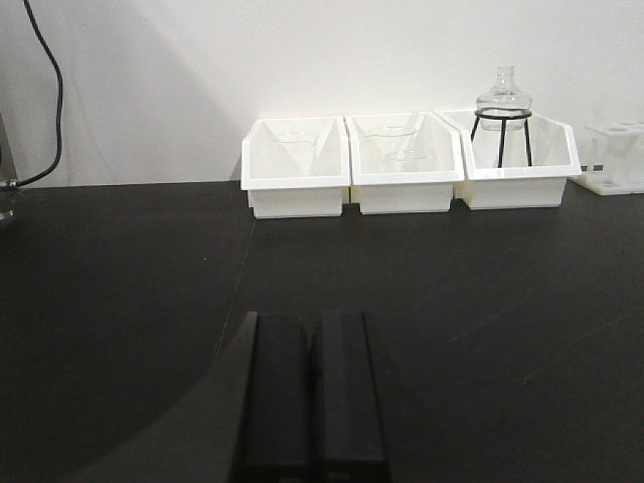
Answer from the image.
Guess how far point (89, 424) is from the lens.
~35.8 cm
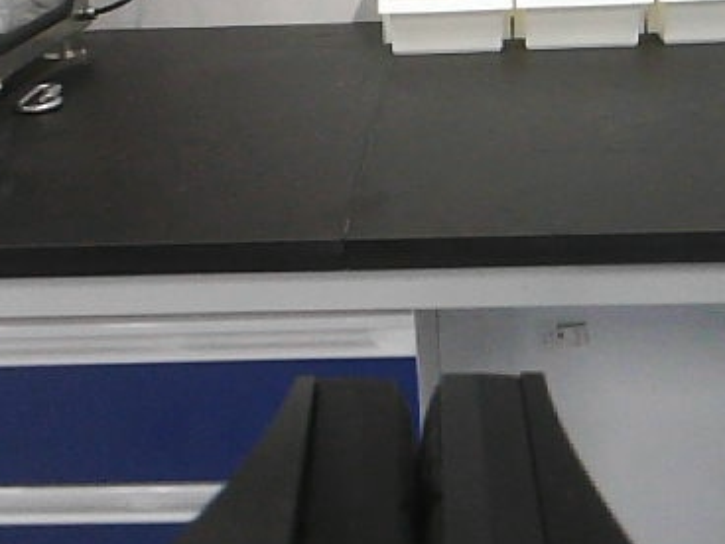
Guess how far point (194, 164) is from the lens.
~80.9 cm
